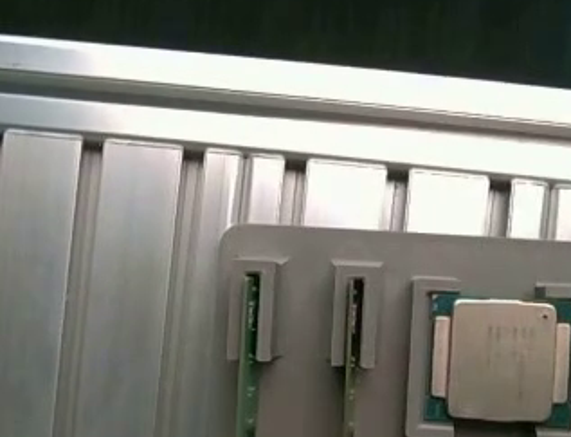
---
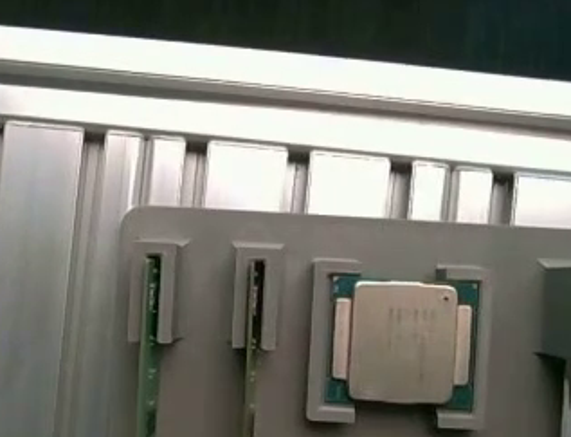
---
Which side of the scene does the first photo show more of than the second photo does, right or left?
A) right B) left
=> B) left
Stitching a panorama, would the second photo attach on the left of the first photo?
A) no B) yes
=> A) no
